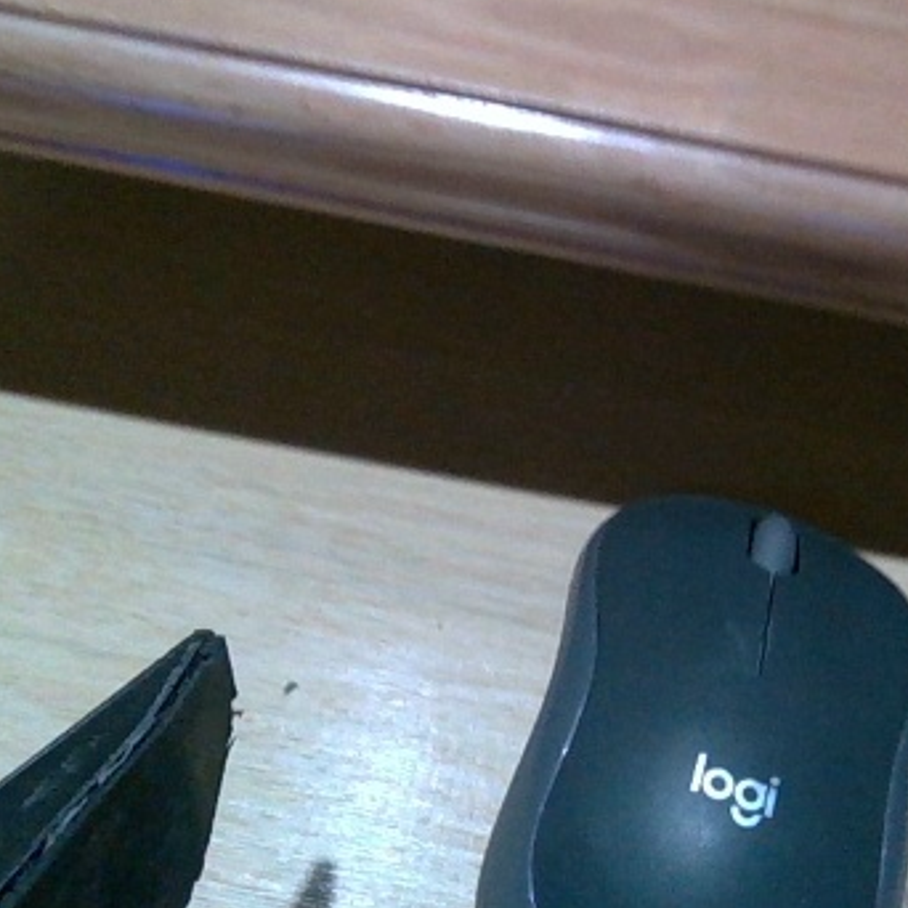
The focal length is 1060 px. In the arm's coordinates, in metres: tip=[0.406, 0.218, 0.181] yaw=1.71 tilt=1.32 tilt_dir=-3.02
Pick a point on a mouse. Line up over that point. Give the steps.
Mouse: at (712, 808)
Spot straight below the gripper: (591, 866)
Gap right in the picture ≈ 0.015 m
Gap up in the picture ≈ 0.008 m
Picture right, in the arm's axes = (cos(yaw), sin(yaw)) = (cos(1.71), sin(1.71)) = (-0.139, 0.990)
Picture up, in the arm's axes = (-sin(yaw), cos(yaw)) = (-0.990, -0.139)
Move = gap right · picture right + gap up · picture up = 0.015 · (-0.139, 0.990) + 0.008 · (-0.990, -0.139) = (-0.010, 0.014) m
New position = tip + move = (0.406, 0.218) + (-0.010, 0.014) = (0.396, 0.232) m
Distance to move = √((-0.010)² + 0.014²) = 0.017 m
Lined up to begin with (within 0.02 m)? 0.017 < 0.02, so yes
